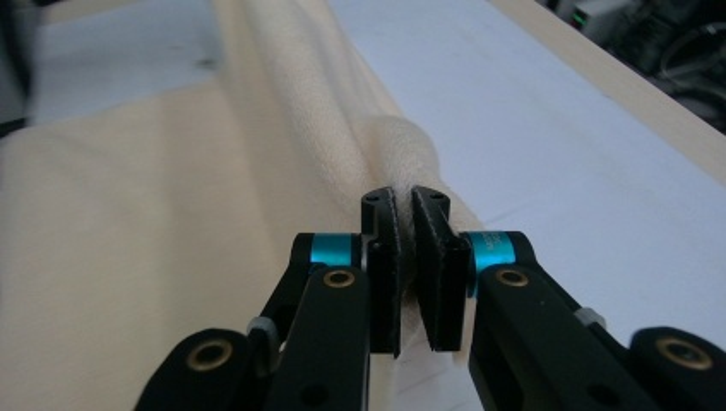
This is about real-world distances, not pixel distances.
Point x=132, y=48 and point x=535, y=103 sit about 43.0 cm from each other.
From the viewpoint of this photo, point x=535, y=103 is 34.1 cm away.
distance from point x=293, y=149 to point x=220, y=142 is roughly 6.7 cm
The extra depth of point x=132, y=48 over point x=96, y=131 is 7.5 cm.
